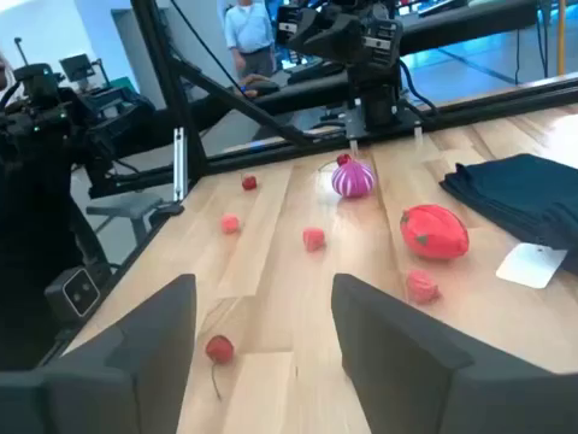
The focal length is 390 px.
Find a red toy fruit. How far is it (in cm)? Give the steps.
Position in the image: (435, 234)
Edge pixels: (435, 205), (435, 258)
Size in pixels = 258 - 205 = 53 px
True size ≈ 5.1 cm
Distance from the camera = focal length × true size / size in pixels = 390 × 5.1 / 53 = 37.5 cm
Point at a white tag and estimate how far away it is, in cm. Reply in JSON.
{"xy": [529, 267], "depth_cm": 31.9}
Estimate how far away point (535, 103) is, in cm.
62.1
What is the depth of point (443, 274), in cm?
34.6
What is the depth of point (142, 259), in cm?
54.8
